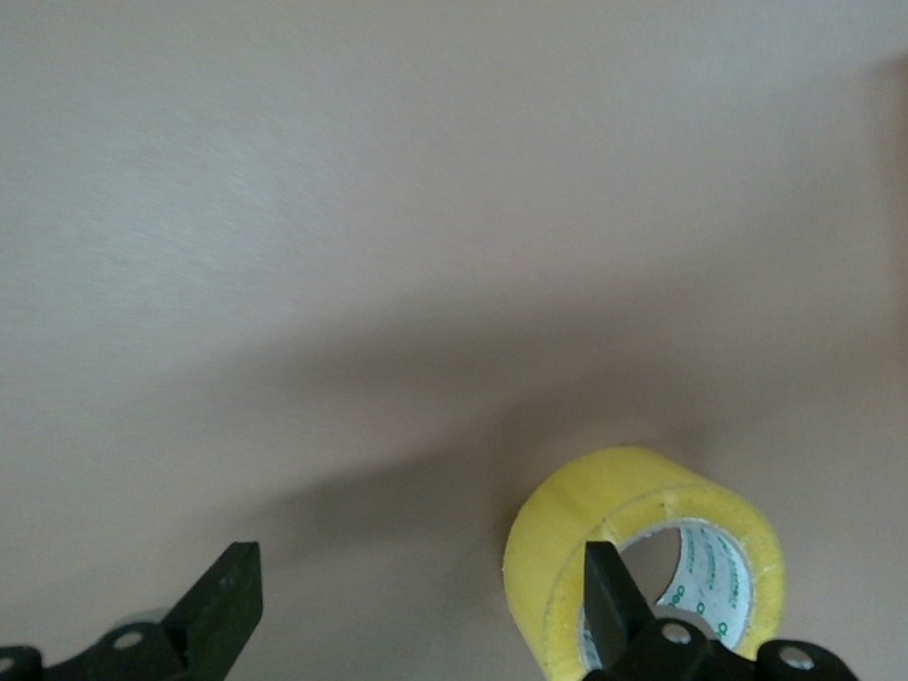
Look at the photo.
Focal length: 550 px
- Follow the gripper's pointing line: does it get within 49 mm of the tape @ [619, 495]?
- no
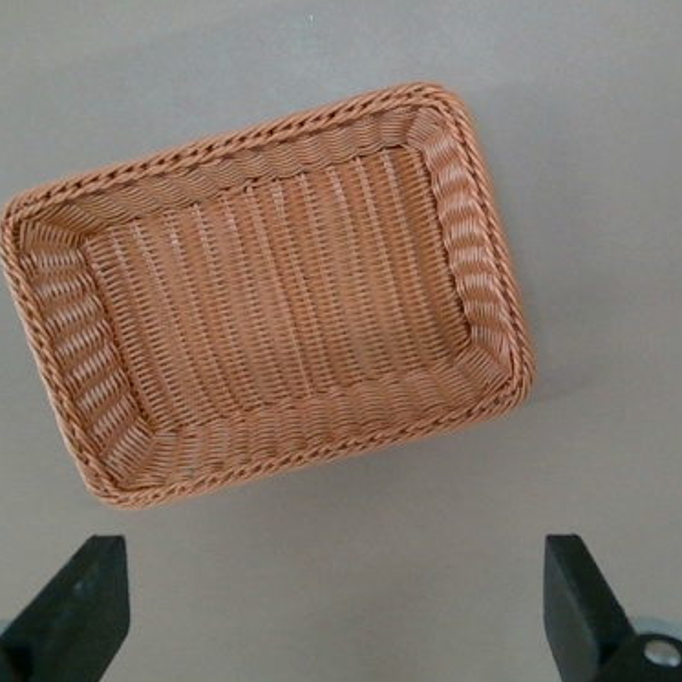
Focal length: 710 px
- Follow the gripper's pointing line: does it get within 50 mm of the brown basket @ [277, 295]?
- no
